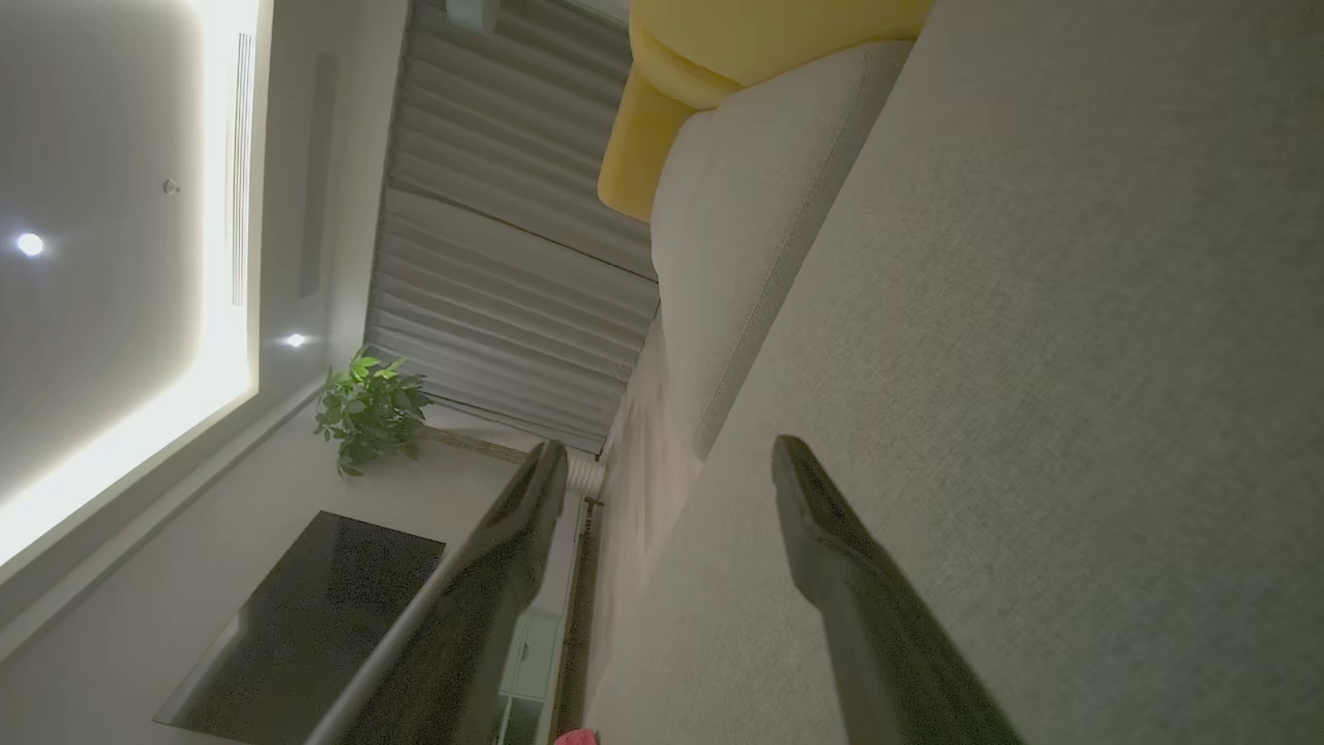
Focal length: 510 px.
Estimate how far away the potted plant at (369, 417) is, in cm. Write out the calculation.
True size ≈ 78.7 cm
Edge pixels: (357, 475), (382, 362)
Size in pixels = √((382 − 357)² + (475 − 362)²) = 116 px
Distance = focal length × true size / size in pixels = 510 × 78.7 / 116 = 346.0 cm
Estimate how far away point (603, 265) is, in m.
3.791
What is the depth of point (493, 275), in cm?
379.4
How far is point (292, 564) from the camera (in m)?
2.542
